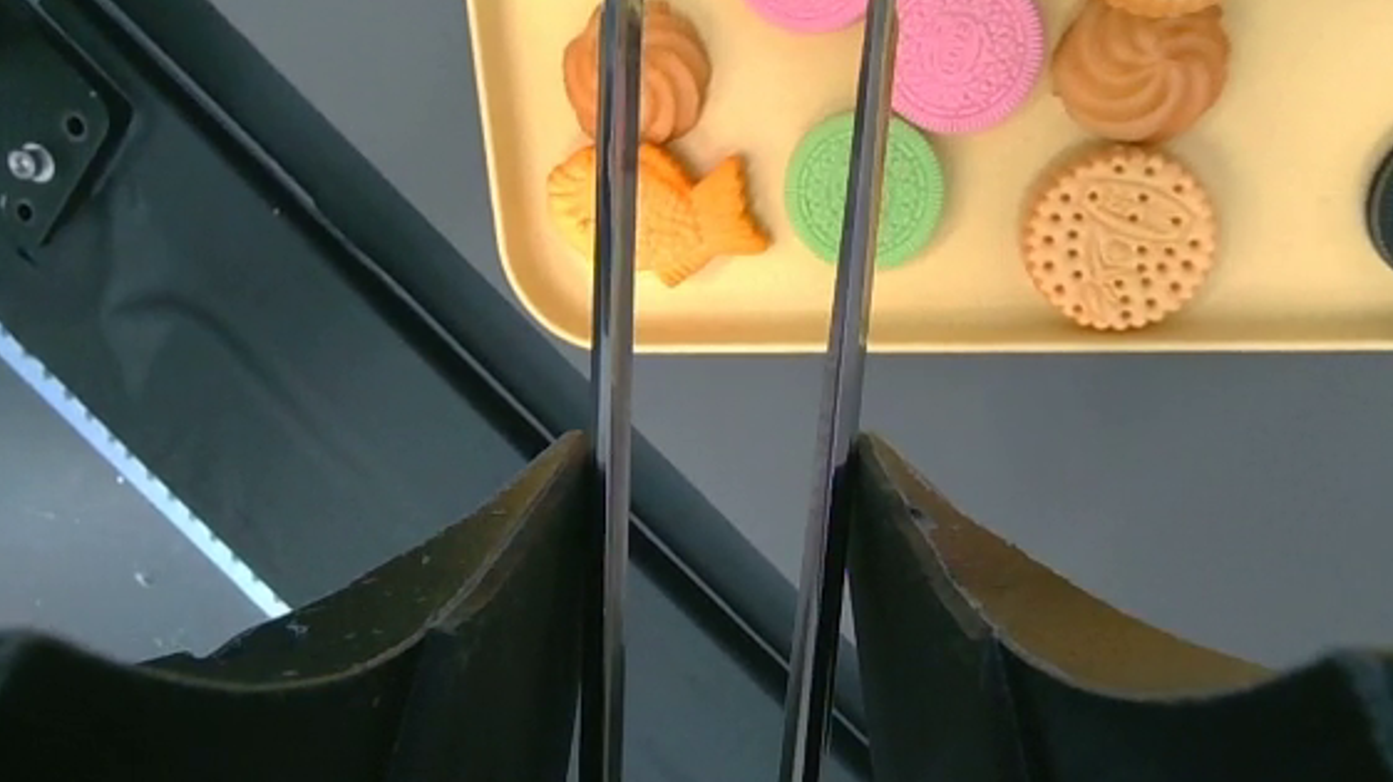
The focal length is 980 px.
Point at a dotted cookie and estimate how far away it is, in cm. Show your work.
Location: (1118, 237)
Edge pixels: (1055, 304), (1189, 171)
Size in pixels = sqrt((1189 - 1055)^2 + (304 - 171)^2) = 189 px
Real size: about 4.7 cm
Depth = focal length * real size / size in pixels = 980 * 4.7 / 189 = 24.4 cm
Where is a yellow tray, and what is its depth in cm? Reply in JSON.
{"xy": [1366, 35], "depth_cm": 23.8}
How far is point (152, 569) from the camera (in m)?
0.370
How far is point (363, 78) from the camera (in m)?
0.303
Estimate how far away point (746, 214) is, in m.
0.278
